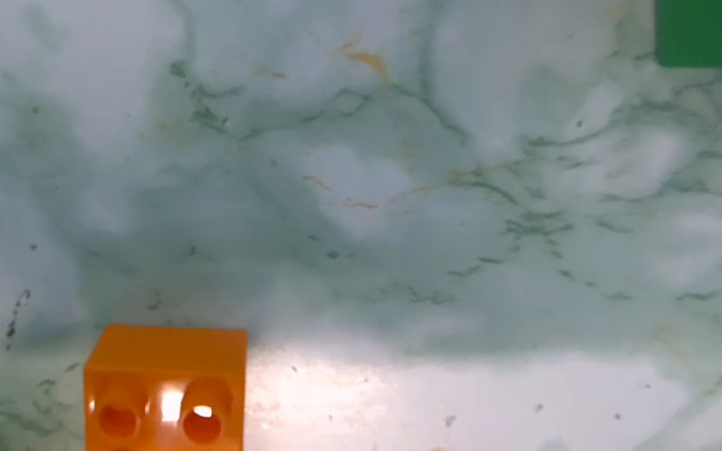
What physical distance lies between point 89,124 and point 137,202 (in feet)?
0.058

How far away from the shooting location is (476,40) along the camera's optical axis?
0.383 ft

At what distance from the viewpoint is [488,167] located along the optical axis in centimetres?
12.4

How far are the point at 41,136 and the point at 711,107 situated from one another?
133 millimetres

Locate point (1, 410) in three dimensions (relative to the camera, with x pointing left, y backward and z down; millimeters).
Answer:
(83, -115, 41)

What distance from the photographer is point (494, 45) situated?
118 millimetres

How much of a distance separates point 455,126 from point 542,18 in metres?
0.024

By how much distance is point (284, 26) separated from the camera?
0.108 metres

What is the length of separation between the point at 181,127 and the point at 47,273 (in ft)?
0.139

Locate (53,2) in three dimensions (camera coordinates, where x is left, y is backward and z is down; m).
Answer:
(0.059, -0.097, -0.041)

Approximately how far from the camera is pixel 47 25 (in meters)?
0.098

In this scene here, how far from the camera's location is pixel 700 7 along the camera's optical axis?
0.113 m

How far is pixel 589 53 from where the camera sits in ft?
0.401

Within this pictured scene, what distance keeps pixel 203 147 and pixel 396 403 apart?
0.228 ft

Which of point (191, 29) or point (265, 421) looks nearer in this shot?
point (191, 29)

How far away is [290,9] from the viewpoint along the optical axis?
0.354 ft

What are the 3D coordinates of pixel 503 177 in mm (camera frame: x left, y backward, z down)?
(-27, -125, -9)

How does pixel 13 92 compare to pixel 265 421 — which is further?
pixel 265 421

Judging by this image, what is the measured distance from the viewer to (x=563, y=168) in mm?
127

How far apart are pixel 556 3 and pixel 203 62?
68mm
